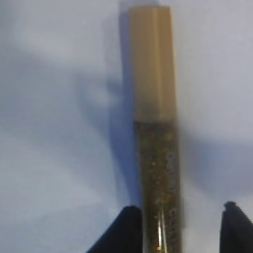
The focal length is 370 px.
For the fingers to point right at the gold glitter glue @ (158, 192), the wrist-cam view says move up.
The sideways correction needed to align the end effector with the gold glitter glue @ (158, 192) is 0.3 in left.
The range from the camera to the gold glitter glue @ (158, 192) is 4.7 in.
